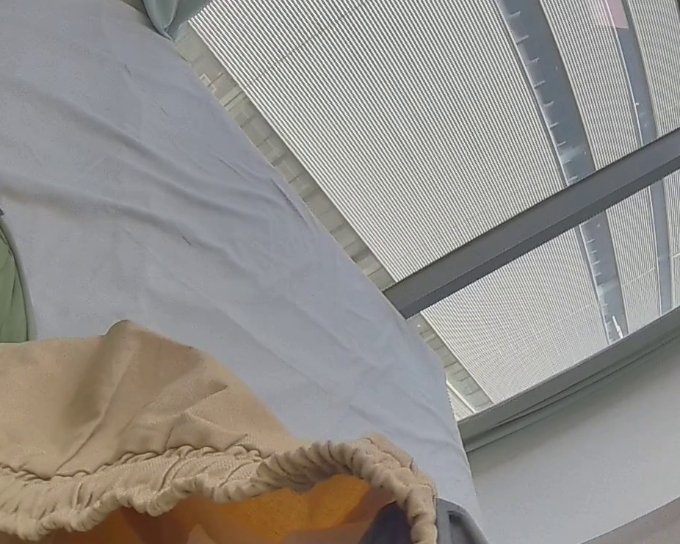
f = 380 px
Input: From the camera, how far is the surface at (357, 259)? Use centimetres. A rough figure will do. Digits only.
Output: 158
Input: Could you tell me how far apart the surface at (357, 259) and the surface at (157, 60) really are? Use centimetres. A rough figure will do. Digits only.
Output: 101
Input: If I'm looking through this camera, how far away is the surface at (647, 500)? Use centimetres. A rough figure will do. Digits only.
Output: 125
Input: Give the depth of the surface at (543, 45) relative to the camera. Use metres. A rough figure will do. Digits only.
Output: 1.08
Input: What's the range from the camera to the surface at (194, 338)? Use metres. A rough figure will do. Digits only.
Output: 0.54
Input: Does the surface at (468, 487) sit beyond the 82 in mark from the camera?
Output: No.
